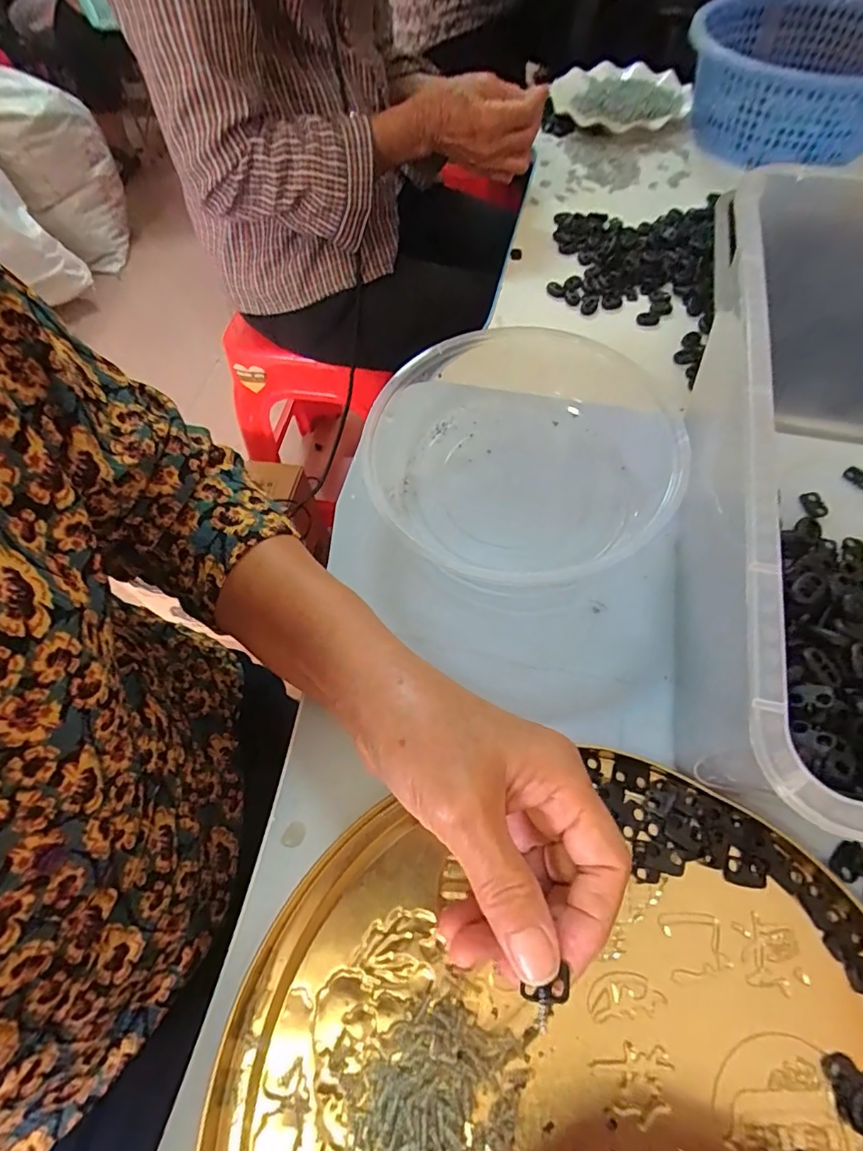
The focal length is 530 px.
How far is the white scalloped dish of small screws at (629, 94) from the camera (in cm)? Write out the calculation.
Edge pixels: (549, 96), (692, 100)
Physical size ≈ 20.5 cm
Size in the image = √((692 − 549)² + (100 − 96)²) = 143 px
Distance from the camera = focal length × physical size / size in the image = 530 × 20.5 / 143 = 76.0 cm
